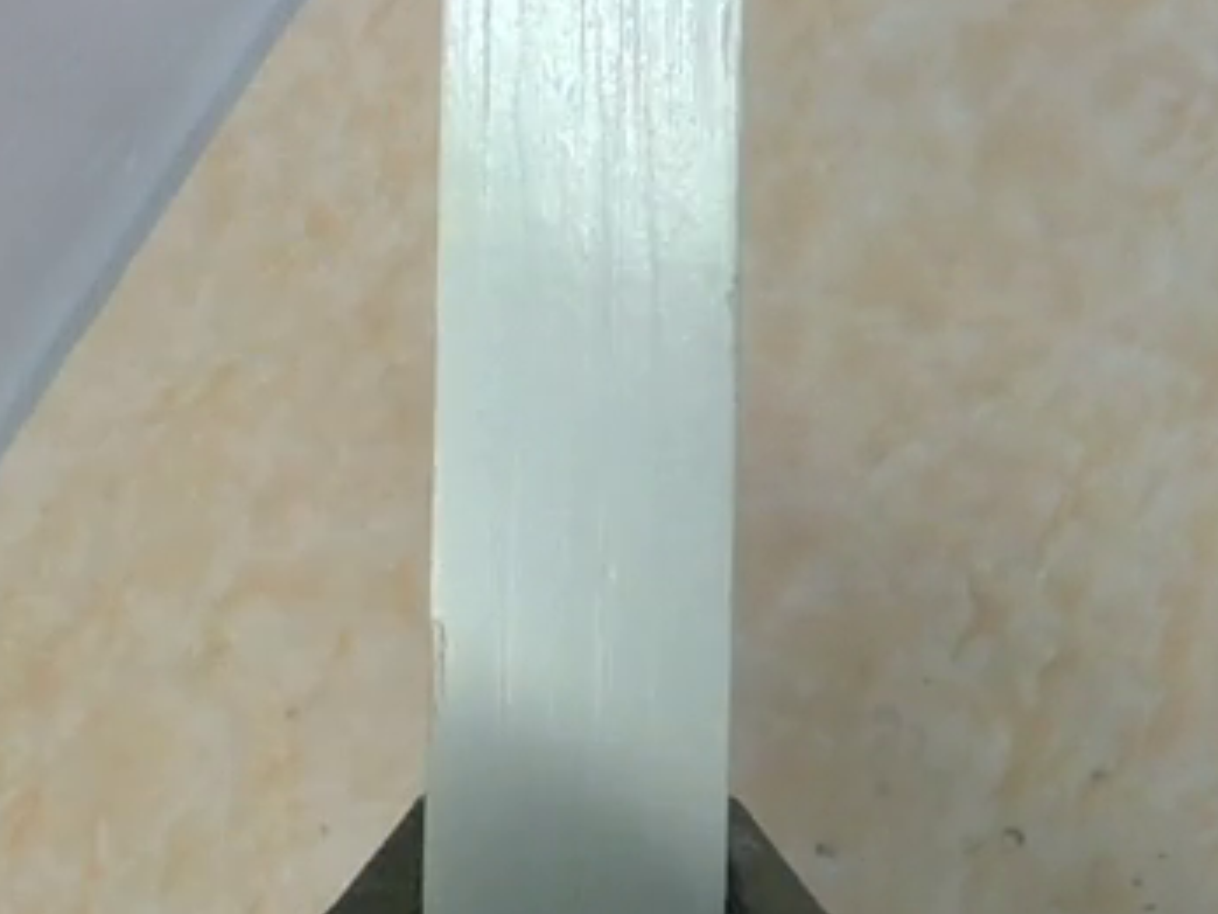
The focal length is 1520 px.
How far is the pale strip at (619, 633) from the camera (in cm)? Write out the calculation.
Actual span ≈ 2.0 cm
Edges: (436, 630), (730, 636)
Span in pixels = √((730 - 436)² + (636 - 630)²) = 294 px
Distance from the camera = focal length · actual span / span in pixels = 1520 · 2.0 / 294 = 10.3 cm
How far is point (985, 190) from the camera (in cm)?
49.8
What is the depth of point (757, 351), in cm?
51.6
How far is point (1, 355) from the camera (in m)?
0.655
